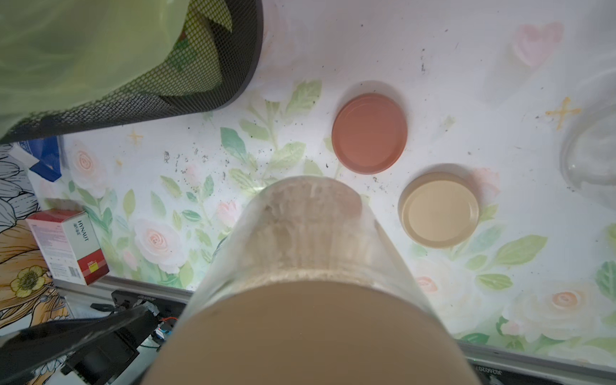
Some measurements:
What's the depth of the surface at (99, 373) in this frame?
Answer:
~37.5 centimetres
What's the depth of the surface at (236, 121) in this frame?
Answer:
~32.4 centimetres
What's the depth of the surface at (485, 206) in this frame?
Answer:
~27.7 centimetres
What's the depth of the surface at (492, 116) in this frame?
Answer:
~24.7 centimetres
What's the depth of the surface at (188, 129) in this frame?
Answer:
~34.7 centimetres
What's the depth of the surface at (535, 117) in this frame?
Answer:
~23.8 centimetres
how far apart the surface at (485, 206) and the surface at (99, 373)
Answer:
~60.3 centimetres
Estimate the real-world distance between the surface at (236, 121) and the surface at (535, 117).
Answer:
~33.3 centimetres
